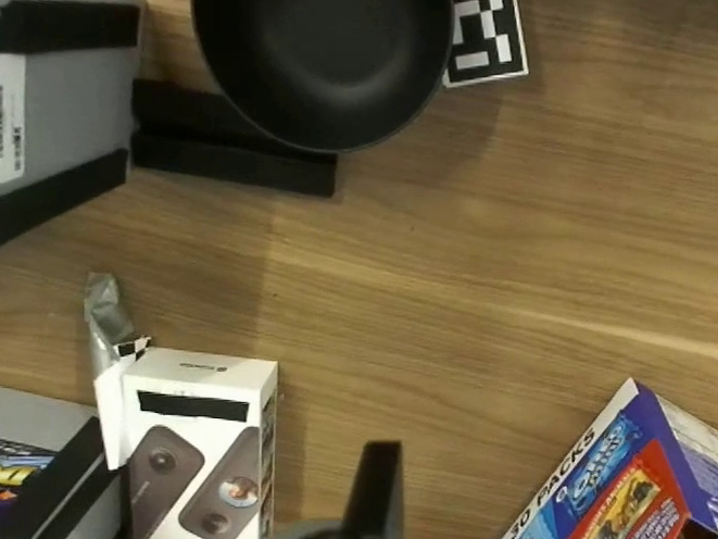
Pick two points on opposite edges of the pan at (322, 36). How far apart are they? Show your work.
Real size ~ 16.5 cm
Opposite edges: (204, 58), (446, 58)
Apparent size = 446 - 204 = 242 px
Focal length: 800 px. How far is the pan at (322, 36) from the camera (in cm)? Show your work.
Depth = focal length * real size / apparent size = 800 * 16.5 / 242 = 54.5 cm
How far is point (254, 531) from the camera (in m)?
0.71
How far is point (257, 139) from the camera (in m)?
0.61
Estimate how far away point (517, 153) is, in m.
0.61
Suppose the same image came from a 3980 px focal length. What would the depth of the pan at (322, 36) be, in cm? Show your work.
Depth = focal length * real size / apparent size = 3980 * 16.5 / 242 = 271.4 cm
